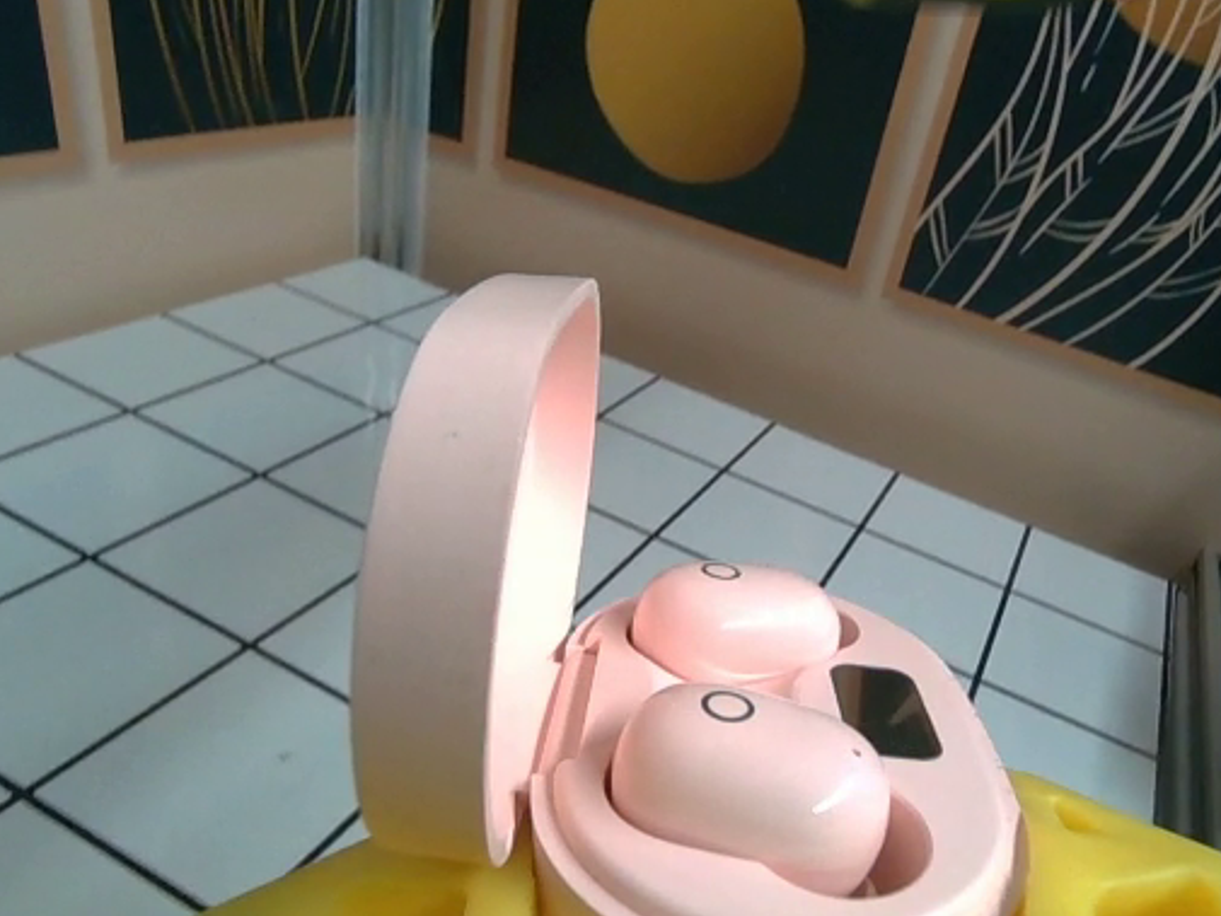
Q: Imagine showing someone this image flipped left-to-right; which object would they see farther right, the lid or the earbud at (736, 772)?
A: the lid
Q: If the earbud at (736, 772) is tapped gently on its left side as the camera sees it, so it shifts a bit, are the lid and the earbud at (736, 772) closer together or further apart afterwards?
A: further apart
Q: If this picture were rotated 90 degrees clockwise, which of the earbud at (736, 772) or the lid would be further left?
A: the earbud
